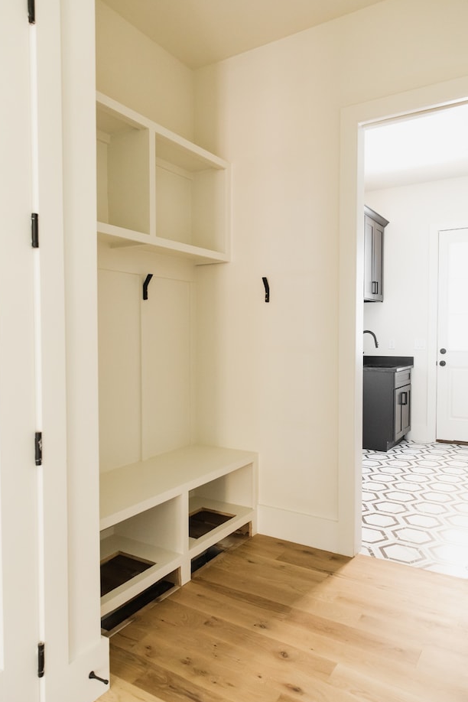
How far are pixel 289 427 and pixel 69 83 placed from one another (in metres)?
1.93

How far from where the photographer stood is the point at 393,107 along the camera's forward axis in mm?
2363

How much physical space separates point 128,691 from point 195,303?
202 centimetres

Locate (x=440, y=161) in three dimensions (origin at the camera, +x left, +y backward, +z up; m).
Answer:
(-1.93, -4.64, 1.77)

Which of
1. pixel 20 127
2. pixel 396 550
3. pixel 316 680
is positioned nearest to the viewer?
pixel 20 127

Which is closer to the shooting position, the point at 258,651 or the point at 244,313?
the point at 258,651

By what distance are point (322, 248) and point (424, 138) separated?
2148mm

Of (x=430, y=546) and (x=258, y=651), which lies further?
(x=430, y=546)

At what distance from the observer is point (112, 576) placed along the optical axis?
216 centimetres

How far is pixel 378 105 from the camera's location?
7.87 ft

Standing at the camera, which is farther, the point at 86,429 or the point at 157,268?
the point at 157,268

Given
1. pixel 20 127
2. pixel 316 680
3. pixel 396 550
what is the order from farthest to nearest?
1. pixel 396 550
2. pixel 316 680
3. pixel 20 127

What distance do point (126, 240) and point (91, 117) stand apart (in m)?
0.75

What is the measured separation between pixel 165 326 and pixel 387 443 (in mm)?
2979

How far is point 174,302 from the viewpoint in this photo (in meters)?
2.88

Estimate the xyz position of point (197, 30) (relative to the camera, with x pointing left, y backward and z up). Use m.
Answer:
(0.19, -2.61, 1.68)

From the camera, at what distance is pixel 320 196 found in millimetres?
2612

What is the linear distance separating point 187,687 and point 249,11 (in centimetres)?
290

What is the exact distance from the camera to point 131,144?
2.31 meters

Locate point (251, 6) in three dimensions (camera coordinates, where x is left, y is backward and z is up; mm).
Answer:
(-87, -2421, 1677)

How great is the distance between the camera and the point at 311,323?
2.66 metres

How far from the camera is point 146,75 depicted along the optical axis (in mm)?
2666

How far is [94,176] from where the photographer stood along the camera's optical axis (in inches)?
62.0
